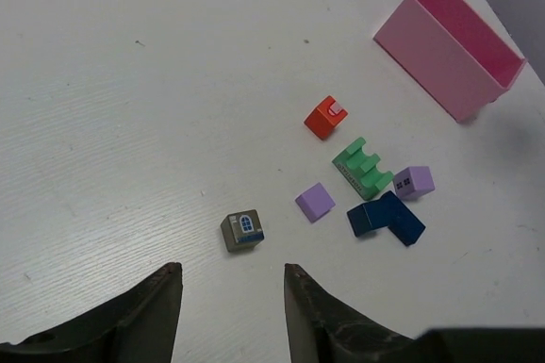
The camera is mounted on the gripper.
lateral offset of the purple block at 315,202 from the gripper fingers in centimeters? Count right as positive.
7.7
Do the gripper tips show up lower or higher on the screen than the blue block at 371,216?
lower
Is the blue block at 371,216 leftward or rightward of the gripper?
right
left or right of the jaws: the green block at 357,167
right
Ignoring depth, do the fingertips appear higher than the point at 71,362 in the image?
yes
